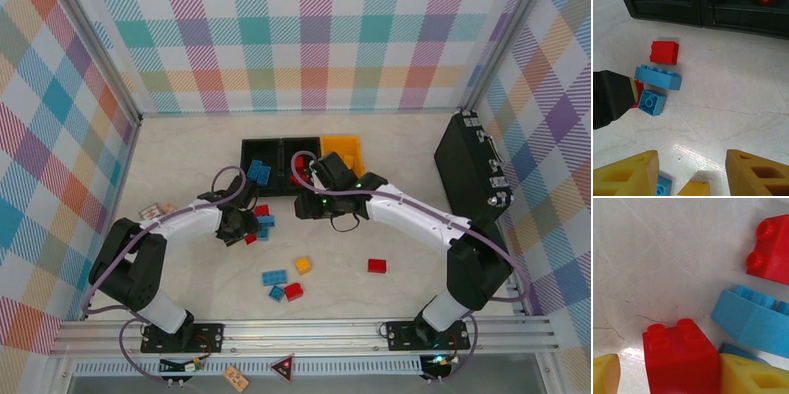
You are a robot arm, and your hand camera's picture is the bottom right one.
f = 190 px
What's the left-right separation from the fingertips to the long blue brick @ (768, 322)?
From here, 43 mm right.
